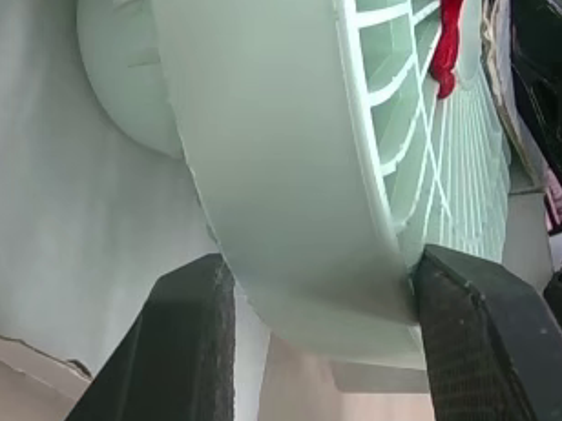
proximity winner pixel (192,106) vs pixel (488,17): Pixel (192,106).
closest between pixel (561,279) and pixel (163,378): Pixel (163,378).
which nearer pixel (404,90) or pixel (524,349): Pixel (524,349).
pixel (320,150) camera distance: 7.7 cm.
